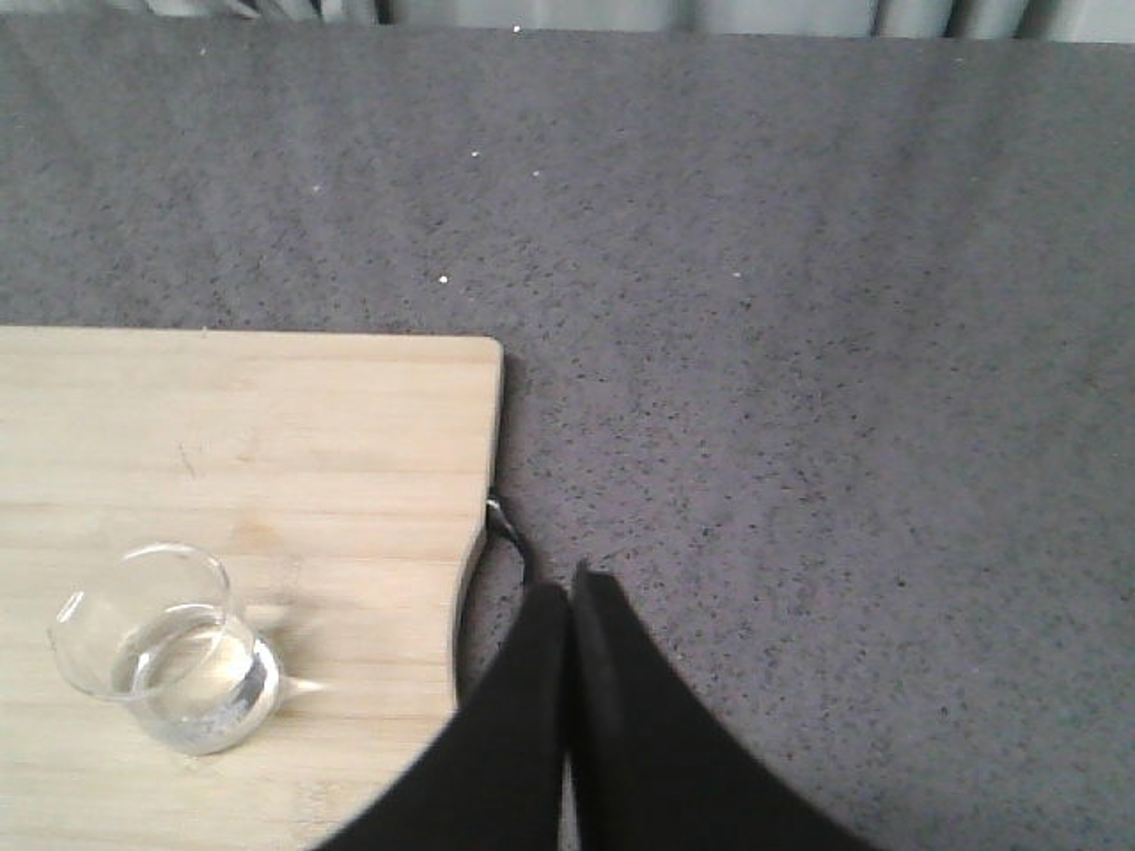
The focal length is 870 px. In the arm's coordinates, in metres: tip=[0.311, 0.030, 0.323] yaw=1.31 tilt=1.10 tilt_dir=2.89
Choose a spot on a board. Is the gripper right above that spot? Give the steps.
Board: at (316, 460)
Going straight down, the gripper lands: below the picture
Error right in the picture ≈ -0.108 m
Error up in the picture ≈ 0.175 m
Picture right, in the arm's axes = (cos(yaw), sin(yaw)) = (cos(1.31), sin(1.31)) = (0.258, 0.966)
Picture up, in the arm's axes = (-sin(yaw), cos(yaw)) = (-0.966, 0.258)
Move = error right * picture right + error up * picture up = -0.108 * (0.258, 0.966) + 0.175 * (-0.966, 0.258) = (-0.197, -0.059) m
New position = tip + move = (0.311, 0.030) + (-0.197, -0.059) = (0.114, -0.029) m
Distance to move = sqrt((-0.197)^2 + (-0.059)^2) = 0.206 m
Lined up (within 0.02 m)? 0.206 >= 0.02, so no
